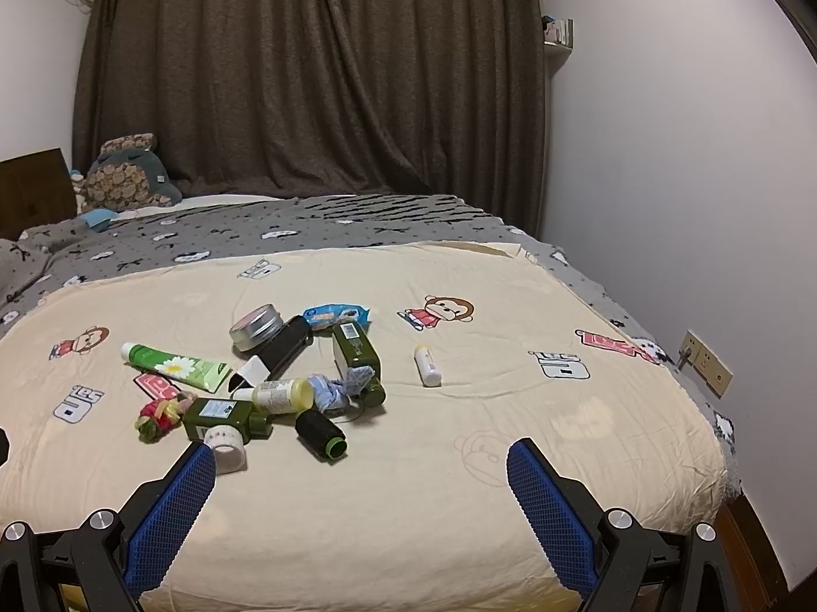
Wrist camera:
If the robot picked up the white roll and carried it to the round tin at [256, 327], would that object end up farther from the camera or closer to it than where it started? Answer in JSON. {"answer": "farther"}
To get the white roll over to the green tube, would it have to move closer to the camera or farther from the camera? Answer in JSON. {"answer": "farther"}
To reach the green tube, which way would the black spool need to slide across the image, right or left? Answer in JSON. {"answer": "left"}
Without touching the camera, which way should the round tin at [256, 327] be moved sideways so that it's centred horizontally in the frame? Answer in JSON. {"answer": "right"}
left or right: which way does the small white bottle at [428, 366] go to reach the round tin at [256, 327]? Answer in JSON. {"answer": "left"}
